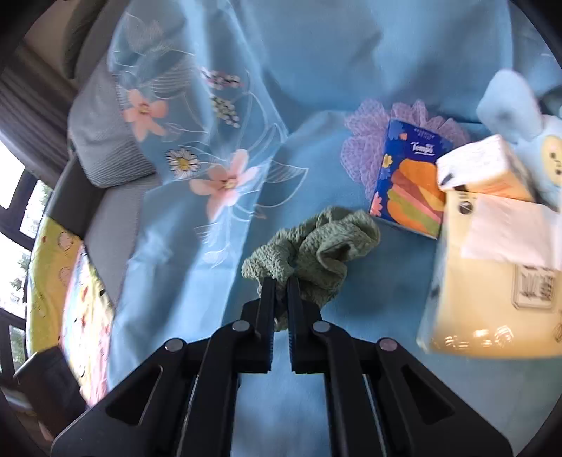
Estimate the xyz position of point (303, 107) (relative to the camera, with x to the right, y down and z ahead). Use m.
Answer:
(0.025, -0.141, 0.220)

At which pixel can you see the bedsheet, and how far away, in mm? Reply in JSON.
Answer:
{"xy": [316, 70], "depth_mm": 169}

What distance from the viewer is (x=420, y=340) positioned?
100 millimetres

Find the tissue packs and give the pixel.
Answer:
(491, 281)

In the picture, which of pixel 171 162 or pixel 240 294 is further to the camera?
pixel 171 162

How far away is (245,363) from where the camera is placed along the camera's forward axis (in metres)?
0.063

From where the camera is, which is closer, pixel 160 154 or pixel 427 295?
pixel 427 295

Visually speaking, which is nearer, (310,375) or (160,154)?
(310,375)

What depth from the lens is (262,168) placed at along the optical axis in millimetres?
248

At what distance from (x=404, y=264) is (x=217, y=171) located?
0.903 ft

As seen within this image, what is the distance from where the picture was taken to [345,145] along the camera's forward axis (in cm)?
18.3

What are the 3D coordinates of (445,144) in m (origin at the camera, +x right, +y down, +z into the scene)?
(0.113, -0.059, 0.109)

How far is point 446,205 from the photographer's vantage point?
9.9 centimetres

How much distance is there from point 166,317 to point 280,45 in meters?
0.331

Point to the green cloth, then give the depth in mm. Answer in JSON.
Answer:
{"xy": [316, 246], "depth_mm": 123}

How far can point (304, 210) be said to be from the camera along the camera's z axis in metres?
0.198

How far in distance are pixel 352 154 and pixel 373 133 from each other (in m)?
0.027

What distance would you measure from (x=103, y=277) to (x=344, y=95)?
0.514 meters

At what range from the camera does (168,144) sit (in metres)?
0.284

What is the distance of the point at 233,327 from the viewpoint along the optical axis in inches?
2.90
